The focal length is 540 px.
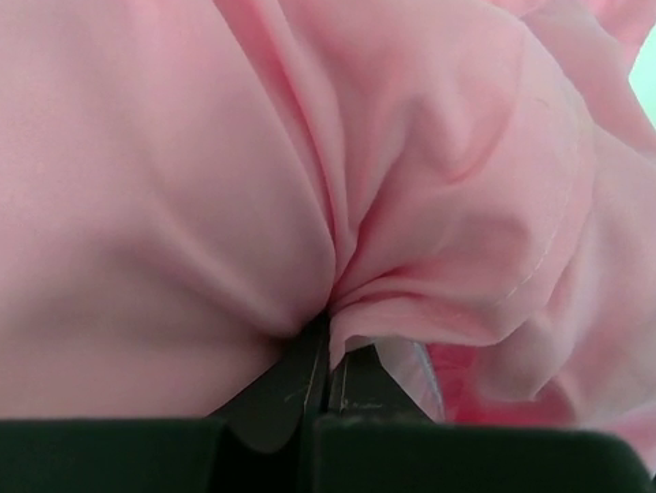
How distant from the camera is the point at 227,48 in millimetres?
103

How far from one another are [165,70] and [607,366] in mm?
121

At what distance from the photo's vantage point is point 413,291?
0.110 meters

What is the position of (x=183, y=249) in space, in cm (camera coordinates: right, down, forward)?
(-2.7, 0.1, 10.3)

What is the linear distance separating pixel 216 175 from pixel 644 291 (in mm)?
106

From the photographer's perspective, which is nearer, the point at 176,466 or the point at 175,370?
the point at 176,466

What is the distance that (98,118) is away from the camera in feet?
0.319

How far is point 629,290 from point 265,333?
90 mm

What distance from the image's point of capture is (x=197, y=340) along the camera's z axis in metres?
0.112

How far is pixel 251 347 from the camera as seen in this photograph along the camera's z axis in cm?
11.8

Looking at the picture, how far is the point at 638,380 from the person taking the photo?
0.434 ft

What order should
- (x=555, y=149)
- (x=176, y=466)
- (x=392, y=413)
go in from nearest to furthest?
(x=176, y=466) < (x=392, y=413) < (x=555, y=149)

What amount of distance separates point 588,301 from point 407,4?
7.9cm

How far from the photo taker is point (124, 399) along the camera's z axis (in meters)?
0.108

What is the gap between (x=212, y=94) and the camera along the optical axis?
0.101 meters

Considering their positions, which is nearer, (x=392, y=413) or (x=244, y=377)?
(x=392, y=413)

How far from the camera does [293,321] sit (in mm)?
119

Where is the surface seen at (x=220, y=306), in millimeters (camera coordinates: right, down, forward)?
(-22, 12, 111)

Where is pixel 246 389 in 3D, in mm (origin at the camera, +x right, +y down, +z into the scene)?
(-14, 25, 93)

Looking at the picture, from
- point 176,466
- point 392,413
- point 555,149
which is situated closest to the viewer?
point 176,466

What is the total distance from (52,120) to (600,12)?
25.6 cm
